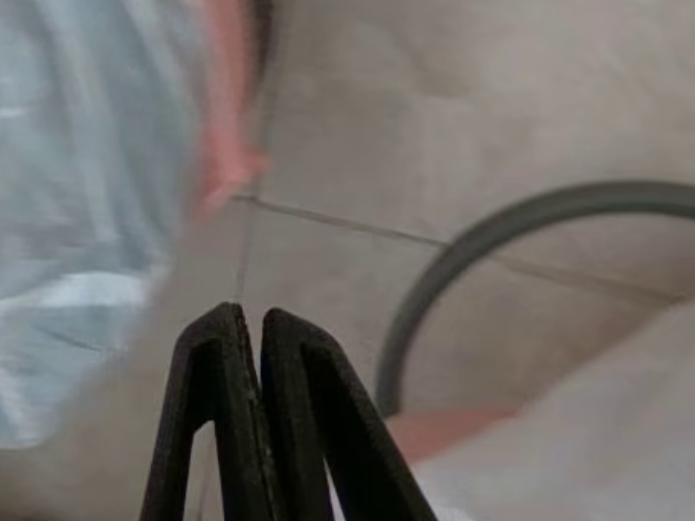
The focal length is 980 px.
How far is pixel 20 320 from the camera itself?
274 millimetres

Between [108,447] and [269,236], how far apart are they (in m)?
0.180

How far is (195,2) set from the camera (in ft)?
0.839

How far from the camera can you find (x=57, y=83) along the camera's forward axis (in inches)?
9.93

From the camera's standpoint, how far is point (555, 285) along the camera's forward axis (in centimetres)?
52.9

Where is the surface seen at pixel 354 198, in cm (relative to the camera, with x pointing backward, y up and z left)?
(-53.0, 3.1, -0.1)

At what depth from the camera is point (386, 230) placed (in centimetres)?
53.3

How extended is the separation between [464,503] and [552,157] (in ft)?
0.694

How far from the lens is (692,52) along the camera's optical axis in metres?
0.482

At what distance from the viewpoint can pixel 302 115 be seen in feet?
1.710

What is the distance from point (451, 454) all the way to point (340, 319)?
0.640 ft

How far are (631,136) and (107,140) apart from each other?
310 millimetres

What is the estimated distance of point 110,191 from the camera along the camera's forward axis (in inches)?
10.39

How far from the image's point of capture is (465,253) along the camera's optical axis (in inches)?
20.88

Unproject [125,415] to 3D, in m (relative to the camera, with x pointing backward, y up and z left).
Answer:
(-0.598, -0.096, 0.139)

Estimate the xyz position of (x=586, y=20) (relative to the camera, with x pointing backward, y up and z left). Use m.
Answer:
(-0.484, 0.107, -0.104)

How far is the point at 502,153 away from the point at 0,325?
303 mm
